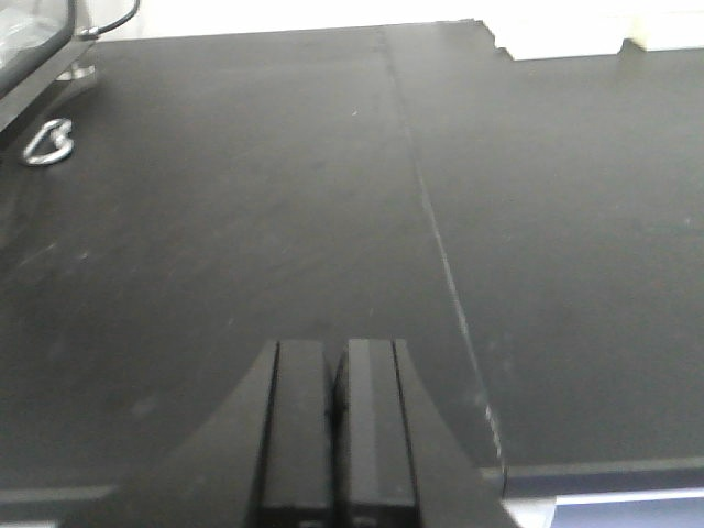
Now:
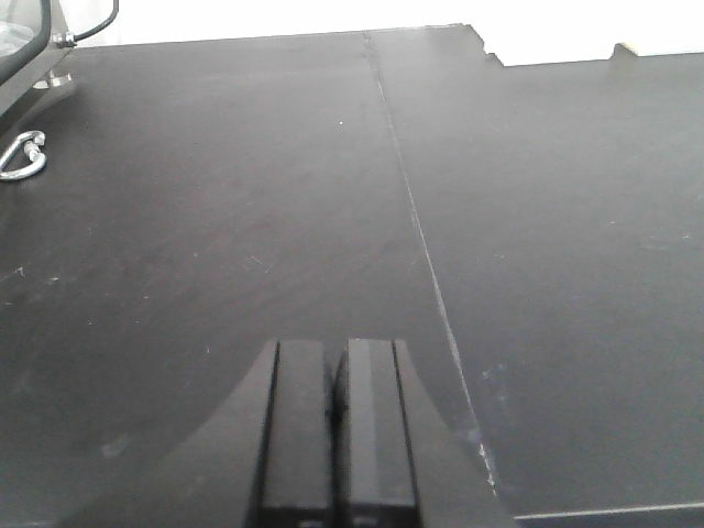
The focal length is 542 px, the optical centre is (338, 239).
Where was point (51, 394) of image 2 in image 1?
[84, 358]
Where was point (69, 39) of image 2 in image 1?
[93, 31]
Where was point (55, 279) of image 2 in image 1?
[85, 256]
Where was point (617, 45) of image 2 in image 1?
[625, 40]
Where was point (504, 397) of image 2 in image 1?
[509, 365]
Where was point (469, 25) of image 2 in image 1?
[480, 21]
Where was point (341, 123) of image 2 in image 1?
[354, 114]
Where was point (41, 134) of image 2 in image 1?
[68, 122]
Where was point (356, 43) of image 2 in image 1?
[369, 37]
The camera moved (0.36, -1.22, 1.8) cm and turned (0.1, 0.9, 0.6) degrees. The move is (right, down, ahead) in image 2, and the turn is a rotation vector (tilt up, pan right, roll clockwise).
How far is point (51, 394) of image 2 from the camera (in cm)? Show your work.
In image 1: (84, 358)
Lens distortion: small
Corrected for the turn = (84, 358) rotated by (-0.1, -0.9, -0.6) degrees = (75, 363)
Disparity in y = 363 - 394 = -31 px
Pixels from centre = 363 - 239 = 124 px
Depth = (focal length · move down - pixels from centre · move ahead) / disparity = (542 · (-1.22) - 124 · 1.8) / (-31) = (-661.24 - 223.2) / (-31) = -884.44 / (-31) = 28.5 cm
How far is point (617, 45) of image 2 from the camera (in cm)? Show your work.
In image 1: (625, 40)
Lens distortion: small
Corrected for the turn = (625, 40) rotated by (-0.1, -0.9, -0.6) degrees = (612, 40)
Disparity in x = 612 - 617 = -5 px, too small to triangulate
Estimated depth ≈ 66.9 cm
